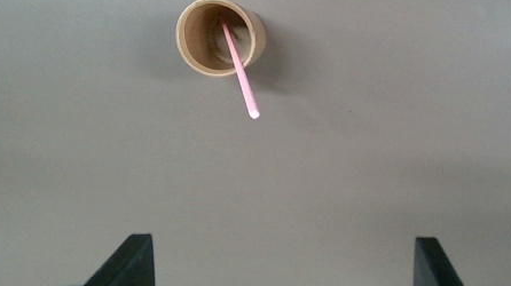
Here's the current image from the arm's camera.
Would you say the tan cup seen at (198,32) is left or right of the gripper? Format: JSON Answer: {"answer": "left"}
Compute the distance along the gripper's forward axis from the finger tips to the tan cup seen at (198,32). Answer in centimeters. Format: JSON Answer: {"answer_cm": 36.4}
